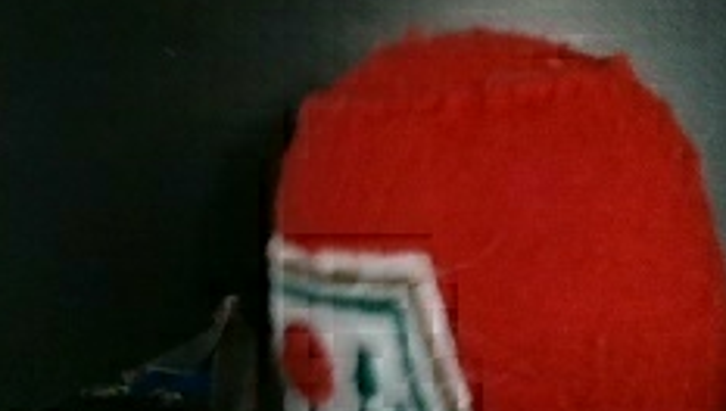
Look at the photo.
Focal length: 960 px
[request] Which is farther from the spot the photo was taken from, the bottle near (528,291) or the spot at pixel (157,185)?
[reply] the spot at pixel (157,185)
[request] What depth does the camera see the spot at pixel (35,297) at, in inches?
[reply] 7.2 inches
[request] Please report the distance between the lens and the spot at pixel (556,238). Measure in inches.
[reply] 5.8 inches
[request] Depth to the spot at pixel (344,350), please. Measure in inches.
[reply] 5.9 inches
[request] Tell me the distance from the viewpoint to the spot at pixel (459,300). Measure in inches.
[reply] 5.8 inches
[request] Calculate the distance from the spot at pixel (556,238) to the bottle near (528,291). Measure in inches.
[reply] 0.4 inches
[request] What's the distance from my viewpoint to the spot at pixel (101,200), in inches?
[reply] 7.1 inches
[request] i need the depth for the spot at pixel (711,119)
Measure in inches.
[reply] 7.7 inches
